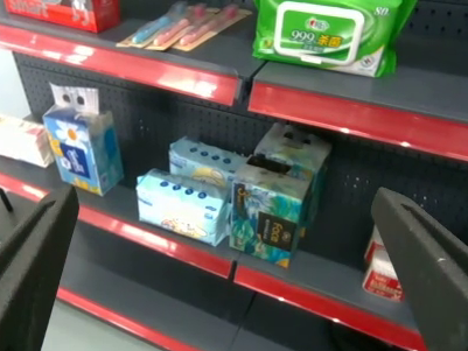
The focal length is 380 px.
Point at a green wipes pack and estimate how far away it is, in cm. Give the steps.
Position in the image: (325, 34)
Opposite edges: (256, 38), (395, 38)
Size in pixels = 395 - 256 = 139 px
Actual size: about 18.6 cm
Depth = focal length * actual size / size in pixels = 380 * 18.6 / 139 = 50.8 cm
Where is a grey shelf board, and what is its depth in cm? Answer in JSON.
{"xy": [221, 56], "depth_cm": 58.3}
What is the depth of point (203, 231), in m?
0.803
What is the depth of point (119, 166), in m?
0.955
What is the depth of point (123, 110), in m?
1.023
